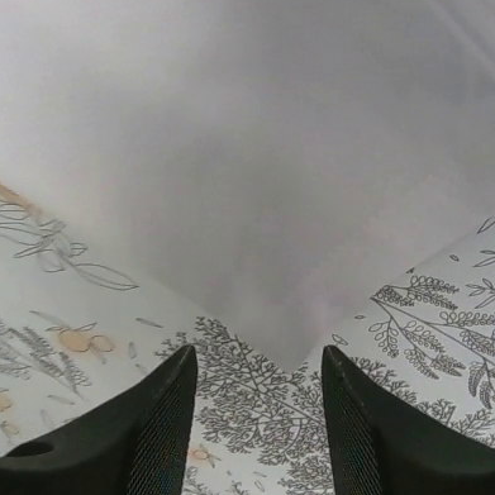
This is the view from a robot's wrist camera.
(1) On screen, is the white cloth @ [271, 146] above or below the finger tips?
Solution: above
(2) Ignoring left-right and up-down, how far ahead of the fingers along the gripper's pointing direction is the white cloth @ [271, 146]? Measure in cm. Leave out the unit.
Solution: 3.1
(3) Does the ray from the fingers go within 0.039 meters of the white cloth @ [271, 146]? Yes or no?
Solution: no
